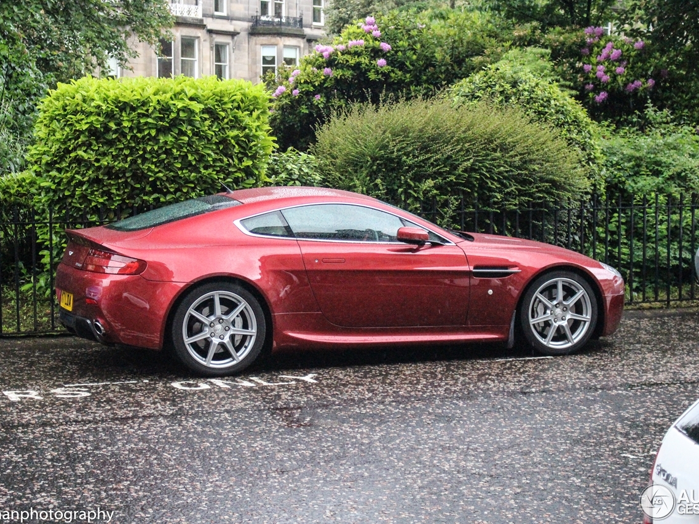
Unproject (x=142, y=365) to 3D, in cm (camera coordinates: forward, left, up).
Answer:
(722, 166, -83)

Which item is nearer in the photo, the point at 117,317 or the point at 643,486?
the point at 643,486

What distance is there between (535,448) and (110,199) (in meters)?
5.79

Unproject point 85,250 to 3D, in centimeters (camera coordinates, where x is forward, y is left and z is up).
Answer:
(690, 203, 9)

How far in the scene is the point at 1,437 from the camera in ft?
16.9

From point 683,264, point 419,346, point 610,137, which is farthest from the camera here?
point 610,137

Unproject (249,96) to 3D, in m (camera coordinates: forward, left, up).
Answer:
(9.58, 1.07, 1.76)

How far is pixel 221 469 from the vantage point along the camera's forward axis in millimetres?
4589

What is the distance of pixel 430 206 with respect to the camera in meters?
10.6

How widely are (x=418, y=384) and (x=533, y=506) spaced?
2.51 metres

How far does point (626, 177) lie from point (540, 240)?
294cm

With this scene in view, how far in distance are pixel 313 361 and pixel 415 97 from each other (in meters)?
12.2

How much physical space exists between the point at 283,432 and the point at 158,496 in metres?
1.19

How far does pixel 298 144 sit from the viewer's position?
1952cm

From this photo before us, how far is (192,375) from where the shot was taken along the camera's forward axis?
682 cm

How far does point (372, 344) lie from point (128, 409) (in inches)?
84.7

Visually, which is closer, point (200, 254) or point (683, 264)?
point (200, 254)

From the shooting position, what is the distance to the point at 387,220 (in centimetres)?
744

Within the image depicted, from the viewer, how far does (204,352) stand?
679 cm

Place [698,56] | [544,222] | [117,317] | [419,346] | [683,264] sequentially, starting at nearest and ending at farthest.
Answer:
[117,317]
[419,346]
[544,222]
[683,264]
[698,56]

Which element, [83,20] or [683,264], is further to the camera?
[83,20]

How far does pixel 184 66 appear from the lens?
42613 millimetres

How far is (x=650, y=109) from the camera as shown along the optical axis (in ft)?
54.8
